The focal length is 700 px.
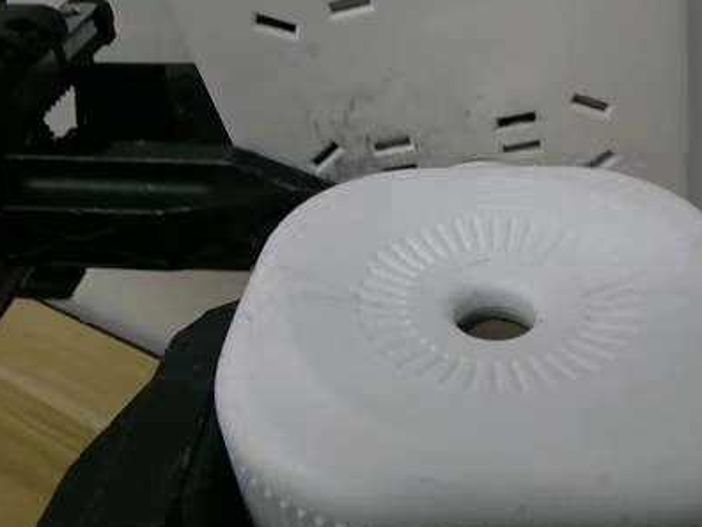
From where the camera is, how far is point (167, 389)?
0.07 m

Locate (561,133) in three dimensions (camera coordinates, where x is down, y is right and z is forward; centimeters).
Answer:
(-2.2, 3.5, 11.3)

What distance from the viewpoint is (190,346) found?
0.08m

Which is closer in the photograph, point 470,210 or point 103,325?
point 470,210

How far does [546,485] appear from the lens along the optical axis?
0.06m

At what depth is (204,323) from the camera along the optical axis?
86 mm

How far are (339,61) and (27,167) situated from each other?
0.06 m

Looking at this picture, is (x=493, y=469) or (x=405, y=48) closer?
(x=493, y=469)

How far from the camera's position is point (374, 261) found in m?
0.08

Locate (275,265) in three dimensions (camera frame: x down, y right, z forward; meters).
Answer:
(0.000, -0.008, 0.080)

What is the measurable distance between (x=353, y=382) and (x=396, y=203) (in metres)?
0.03

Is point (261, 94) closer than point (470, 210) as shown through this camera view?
No

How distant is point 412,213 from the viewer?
0.09 m

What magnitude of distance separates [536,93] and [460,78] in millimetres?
13

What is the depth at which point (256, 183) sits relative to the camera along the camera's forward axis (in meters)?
0.12

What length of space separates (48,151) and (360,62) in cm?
6.4

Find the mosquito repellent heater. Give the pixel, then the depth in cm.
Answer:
(511, 378), 6.3 cm

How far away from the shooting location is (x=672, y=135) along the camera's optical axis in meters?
0.12
